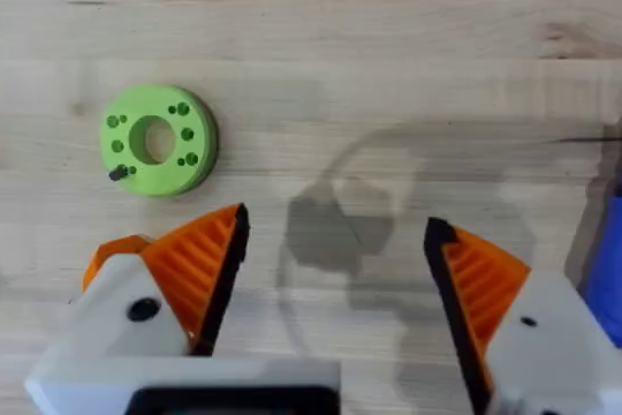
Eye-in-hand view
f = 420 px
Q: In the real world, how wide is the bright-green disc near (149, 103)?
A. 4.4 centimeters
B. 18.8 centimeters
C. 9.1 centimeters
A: C
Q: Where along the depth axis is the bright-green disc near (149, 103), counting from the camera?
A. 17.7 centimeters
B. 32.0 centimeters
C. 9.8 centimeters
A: B
